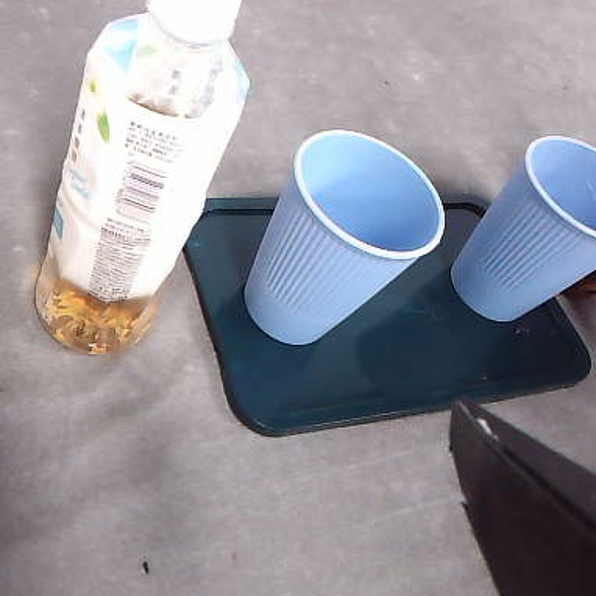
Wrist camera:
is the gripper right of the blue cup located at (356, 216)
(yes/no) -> No.
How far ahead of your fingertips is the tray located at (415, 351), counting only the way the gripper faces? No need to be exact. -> Approx. 29 centimeters.
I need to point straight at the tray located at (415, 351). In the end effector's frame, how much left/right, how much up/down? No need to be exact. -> 12 centimeters to the right, 14 centimeters down.
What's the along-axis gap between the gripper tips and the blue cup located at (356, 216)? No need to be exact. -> Approx. 28 centimeters.
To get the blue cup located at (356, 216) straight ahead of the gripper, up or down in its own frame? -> Down.
